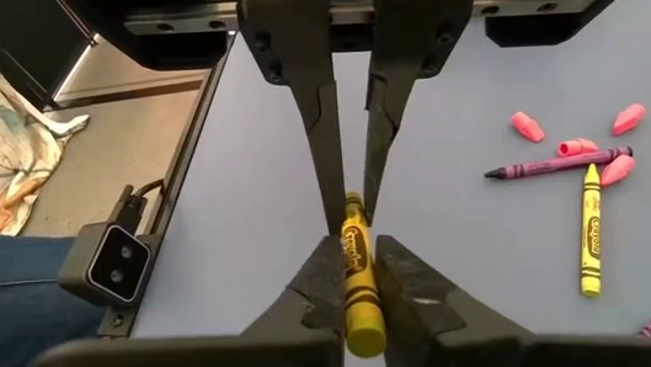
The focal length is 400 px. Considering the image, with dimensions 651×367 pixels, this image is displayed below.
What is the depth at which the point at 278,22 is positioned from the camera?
0.411 feet

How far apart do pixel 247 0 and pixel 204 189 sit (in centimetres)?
24.0

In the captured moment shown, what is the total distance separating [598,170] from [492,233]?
8.4cm

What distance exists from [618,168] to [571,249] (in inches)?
2.50

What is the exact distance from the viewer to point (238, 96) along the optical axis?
408 mm

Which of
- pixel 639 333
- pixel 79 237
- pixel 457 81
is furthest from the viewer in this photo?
pixel 457 81

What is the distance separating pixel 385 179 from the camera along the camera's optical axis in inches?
11.91

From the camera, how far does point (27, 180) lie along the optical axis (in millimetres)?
1719

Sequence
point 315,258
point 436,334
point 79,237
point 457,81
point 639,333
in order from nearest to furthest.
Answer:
point 436,334
point 315,258
point 639,333
point 79,237
point 457,81

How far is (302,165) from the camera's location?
331 millimetres

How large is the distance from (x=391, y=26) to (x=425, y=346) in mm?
97

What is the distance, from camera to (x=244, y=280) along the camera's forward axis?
0.912ft

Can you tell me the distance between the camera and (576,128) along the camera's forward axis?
0.291m

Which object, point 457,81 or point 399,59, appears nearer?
point 399,59

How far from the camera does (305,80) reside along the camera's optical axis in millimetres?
132

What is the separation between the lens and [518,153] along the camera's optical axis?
11.39 inches

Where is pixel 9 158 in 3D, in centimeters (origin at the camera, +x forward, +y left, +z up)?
(170.8, 137.8, 11.0)

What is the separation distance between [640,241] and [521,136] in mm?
103

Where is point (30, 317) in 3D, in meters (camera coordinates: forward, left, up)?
(0.474, 0.360, -0.163)

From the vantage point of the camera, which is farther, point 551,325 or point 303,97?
point 551,325

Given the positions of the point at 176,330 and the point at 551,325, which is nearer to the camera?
the point at 551,325

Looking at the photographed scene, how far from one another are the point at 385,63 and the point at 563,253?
183 mm

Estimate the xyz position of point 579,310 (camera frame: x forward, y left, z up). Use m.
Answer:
(0.219, -0.140, -0.070)
